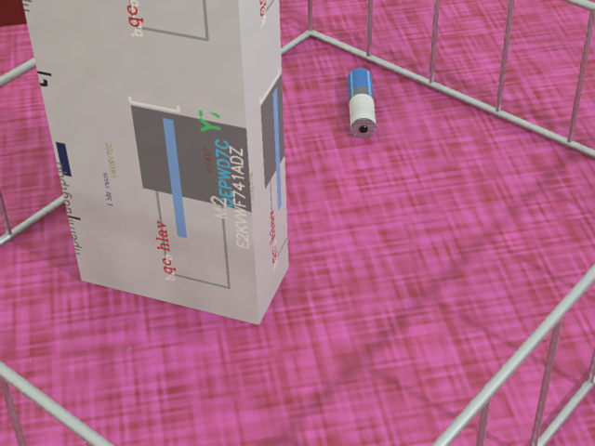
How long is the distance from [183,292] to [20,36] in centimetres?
27.3

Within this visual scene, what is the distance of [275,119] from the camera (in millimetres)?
483

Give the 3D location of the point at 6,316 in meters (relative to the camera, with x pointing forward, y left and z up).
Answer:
(0.535, 0.139, -0.045)

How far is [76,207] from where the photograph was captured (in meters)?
0.516

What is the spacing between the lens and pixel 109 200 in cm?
50.5

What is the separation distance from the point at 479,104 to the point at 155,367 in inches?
10.10

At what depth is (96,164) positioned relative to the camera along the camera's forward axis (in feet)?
1.617

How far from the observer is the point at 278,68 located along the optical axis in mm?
472

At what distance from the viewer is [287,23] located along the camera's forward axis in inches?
28.51

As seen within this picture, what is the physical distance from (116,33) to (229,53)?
0.048m

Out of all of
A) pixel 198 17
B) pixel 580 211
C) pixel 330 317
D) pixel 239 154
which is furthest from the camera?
pixel 580 211

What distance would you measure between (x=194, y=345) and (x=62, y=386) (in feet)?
0.205

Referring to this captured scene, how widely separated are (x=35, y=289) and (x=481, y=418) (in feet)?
0.829

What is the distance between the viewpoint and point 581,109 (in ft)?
2.128

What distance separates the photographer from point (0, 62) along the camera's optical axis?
69.7 cm

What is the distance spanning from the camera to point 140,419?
19.17 inches

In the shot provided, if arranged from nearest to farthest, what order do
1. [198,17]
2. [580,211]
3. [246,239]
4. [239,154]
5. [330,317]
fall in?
[198,17] → [239,154] → [246,239] → [330,317] → [580,211]

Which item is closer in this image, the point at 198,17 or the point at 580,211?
the point at 198,17

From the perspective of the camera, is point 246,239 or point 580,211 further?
point 580,211

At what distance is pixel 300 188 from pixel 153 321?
0.119 meters

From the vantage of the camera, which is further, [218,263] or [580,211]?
[580,211]

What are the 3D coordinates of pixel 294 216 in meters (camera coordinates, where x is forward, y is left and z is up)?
(0.584, 0.002, 0.003)

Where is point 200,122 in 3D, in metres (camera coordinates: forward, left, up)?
(0.455, 0.040, 0.041)
